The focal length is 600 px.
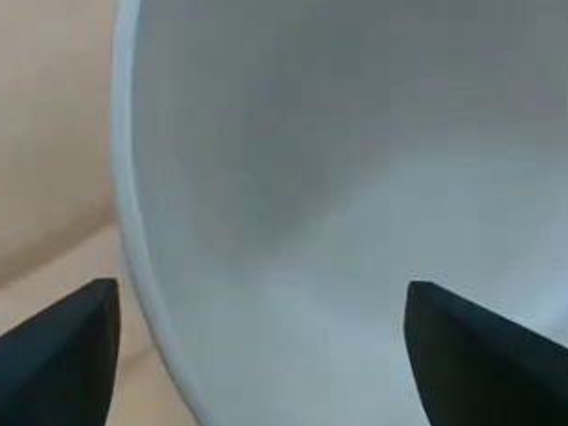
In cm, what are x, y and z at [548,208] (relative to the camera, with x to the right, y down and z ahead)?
(7.7, -0.1, 18.4)

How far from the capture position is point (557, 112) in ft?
0.590

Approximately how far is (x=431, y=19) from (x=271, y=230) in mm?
73

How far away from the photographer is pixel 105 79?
0.141m

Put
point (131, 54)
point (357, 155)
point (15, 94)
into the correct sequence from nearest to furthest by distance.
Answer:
1. point (131, 54)
2. point (15, 94)
3. point (357, 155)

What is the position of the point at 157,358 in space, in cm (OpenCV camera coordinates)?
(-3.3, 3.7, 15.0)

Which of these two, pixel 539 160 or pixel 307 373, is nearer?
pixel 307 373

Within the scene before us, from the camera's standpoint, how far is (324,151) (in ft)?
0.524

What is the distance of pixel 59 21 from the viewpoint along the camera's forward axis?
0.136 m

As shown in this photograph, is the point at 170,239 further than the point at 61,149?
No

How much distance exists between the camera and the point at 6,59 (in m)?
0.133

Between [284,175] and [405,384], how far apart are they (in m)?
0.063

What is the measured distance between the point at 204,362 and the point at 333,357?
6.0 centimetres

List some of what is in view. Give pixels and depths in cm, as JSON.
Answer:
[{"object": "bowl", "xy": [397, 149], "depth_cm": 16.8}]

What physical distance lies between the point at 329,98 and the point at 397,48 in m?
0.024

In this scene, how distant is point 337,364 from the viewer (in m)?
0.152

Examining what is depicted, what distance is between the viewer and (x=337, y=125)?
161mm

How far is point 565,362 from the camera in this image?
78 millimetres
